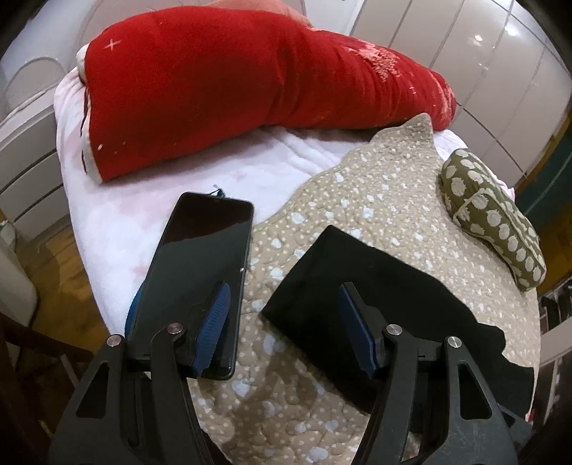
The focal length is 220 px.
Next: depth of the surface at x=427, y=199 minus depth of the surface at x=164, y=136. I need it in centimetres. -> 17.5 centimetres.
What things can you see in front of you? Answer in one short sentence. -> I can see a long red roll, a green patterned cushion, a flat black object, a black cloth, and a speckled beige cover over a white sheet.
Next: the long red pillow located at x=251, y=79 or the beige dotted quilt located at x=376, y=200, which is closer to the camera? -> The long red pillow.
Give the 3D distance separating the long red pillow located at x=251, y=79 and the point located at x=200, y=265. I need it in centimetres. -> 18.0 centimetres.
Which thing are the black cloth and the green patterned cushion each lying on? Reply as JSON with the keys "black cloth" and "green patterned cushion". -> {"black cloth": "speckled beige cover", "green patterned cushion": "speckled beige cover"}
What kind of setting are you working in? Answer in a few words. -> A bed in a bedroom
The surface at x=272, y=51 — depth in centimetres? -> 16.9 centimetres.
